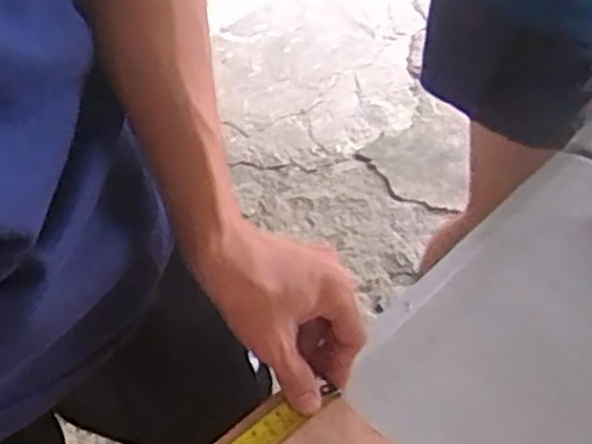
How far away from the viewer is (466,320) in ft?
1.750

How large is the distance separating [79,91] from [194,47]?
0.068 meters

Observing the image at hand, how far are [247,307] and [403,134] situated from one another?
5.100ft

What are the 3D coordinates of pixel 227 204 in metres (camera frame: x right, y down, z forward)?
(-0.041, -0.010, 0.419)

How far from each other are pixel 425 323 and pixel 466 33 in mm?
414

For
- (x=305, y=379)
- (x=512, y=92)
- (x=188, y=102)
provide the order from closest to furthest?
(x=188, y=102) → (x=305, y=379) → (x=512, y=92)

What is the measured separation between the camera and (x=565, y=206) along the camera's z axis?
61.7cm

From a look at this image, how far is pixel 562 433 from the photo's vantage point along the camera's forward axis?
48.3 centimetres

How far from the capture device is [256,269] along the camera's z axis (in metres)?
0.417

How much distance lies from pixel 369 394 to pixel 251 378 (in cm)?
19.8

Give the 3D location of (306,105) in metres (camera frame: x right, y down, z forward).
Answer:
(0.022, -0.307, 1.938)

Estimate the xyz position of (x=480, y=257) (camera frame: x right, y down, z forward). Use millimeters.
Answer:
(133, 25, 571)

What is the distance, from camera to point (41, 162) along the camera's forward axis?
12.78 inches

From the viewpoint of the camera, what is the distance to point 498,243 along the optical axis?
58.3cm

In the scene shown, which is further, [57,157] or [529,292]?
[529,292]

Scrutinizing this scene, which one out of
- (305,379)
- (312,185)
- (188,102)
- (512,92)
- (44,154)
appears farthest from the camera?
(312,185)

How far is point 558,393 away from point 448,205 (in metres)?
1.259

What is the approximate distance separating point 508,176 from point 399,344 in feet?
1.215

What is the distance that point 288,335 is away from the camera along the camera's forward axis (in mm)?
430

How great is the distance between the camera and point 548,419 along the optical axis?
1.604 feet

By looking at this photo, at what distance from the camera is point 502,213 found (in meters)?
0.601

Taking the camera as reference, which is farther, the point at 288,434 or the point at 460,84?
the point at 460,84

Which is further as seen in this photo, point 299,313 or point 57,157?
point 299,313
